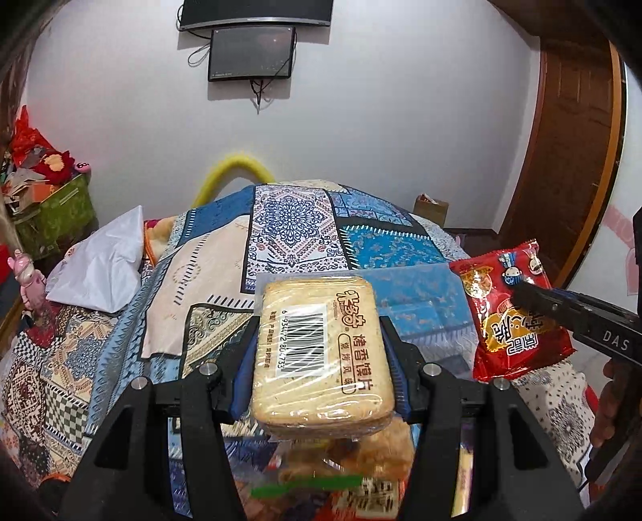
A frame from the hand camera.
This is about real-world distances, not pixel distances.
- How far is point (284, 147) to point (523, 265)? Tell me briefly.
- The distance separating point (284, 147) and point (523, 265) is roughly 122.5cm.
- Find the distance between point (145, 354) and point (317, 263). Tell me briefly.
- The real-world distance between point (145, 354) and point (317, 263) is approximately 30.1cm.
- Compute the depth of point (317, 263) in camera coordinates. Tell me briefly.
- In this image, the depth of point (317, 263) is roughly 39.4cm.
